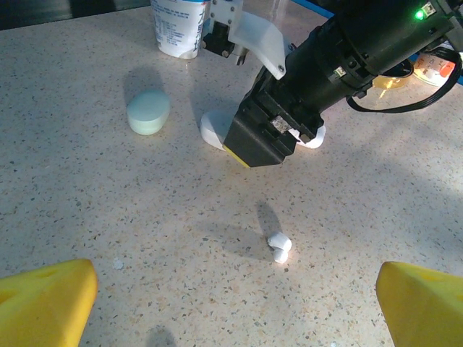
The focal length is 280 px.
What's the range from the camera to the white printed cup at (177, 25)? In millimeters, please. Its depth is about 390mm.
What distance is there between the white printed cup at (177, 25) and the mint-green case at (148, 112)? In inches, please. 6.4in or so.
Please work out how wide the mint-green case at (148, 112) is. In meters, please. Just about 0.045m.
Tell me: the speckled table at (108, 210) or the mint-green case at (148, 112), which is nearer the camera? Should be the speckled table.
